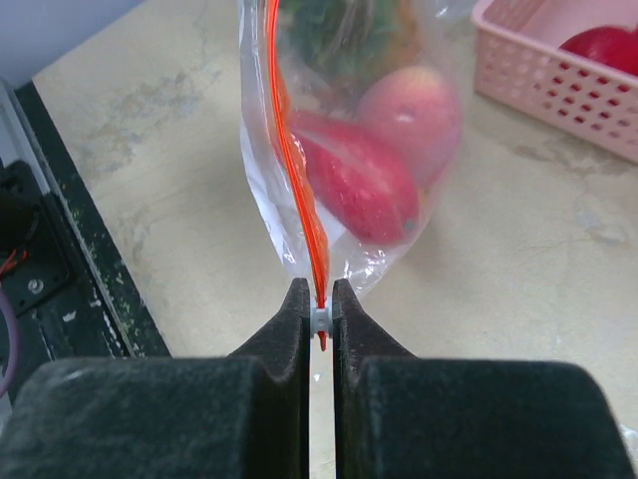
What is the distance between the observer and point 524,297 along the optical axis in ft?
1.026

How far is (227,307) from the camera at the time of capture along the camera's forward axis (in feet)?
1.184

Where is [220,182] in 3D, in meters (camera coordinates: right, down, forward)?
(-0.111, -0.067, 0.416)

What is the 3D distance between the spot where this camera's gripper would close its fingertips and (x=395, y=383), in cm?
11.7

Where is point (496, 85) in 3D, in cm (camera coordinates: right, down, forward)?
(16.2, -15.0, 36.6)

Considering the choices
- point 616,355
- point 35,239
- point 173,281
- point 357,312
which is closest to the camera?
point 357,312

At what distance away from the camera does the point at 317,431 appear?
30.7 centimetres

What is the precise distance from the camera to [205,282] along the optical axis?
37.5cm

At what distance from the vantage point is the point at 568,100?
1.067 feet

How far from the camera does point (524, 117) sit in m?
0.374

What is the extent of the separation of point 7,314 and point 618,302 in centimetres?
55.0

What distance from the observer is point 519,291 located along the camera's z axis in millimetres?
315

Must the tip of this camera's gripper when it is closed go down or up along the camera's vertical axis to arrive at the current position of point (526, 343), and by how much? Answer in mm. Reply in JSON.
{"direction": "down", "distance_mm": 61}

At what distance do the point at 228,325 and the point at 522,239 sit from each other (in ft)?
0.879

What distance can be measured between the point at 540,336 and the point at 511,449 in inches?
12.42

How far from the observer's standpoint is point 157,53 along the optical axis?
0.518 metres

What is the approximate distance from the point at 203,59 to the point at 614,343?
1.723ft

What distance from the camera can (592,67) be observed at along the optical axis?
0.285 meters

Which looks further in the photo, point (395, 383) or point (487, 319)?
point (487, 319)

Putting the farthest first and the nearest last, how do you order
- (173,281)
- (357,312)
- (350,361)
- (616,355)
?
(173,281) → (616,355) → (357,312) → (350,361)

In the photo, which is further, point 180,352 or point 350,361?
point 180,352

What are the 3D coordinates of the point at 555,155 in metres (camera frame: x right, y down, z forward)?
(0.210, -0.082, 0.353)

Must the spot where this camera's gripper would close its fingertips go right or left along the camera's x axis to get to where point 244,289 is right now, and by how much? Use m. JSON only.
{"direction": "left", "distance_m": 0.074}

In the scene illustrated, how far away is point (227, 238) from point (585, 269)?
1.040 feet

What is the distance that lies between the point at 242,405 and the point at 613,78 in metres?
0.354

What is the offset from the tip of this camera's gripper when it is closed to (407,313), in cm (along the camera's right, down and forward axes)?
(6.9, 4.2, 17.7)
